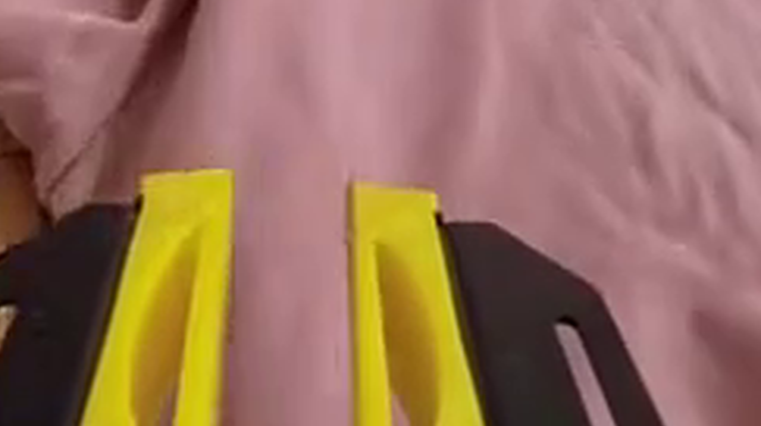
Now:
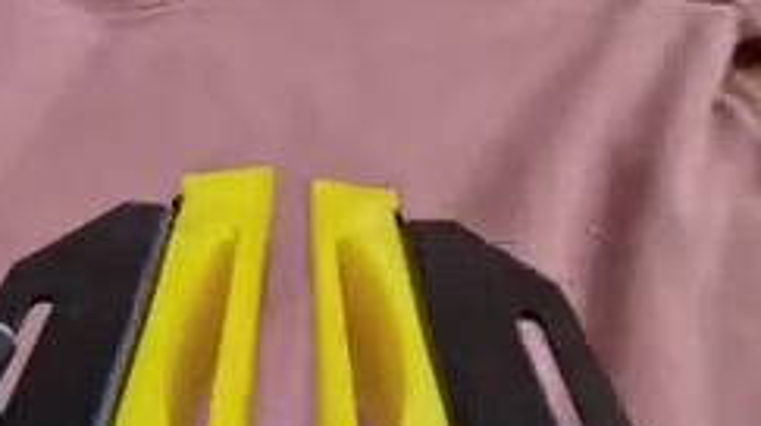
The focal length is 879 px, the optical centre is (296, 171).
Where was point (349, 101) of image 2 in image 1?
out of view
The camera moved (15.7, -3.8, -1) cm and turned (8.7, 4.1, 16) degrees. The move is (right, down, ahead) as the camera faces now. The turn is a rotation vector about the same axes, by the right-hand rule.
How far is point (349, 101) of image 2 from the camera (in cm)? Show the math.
In image 1: out of view, so can't triangulate
Depth by eye ≈ 42.1 cm
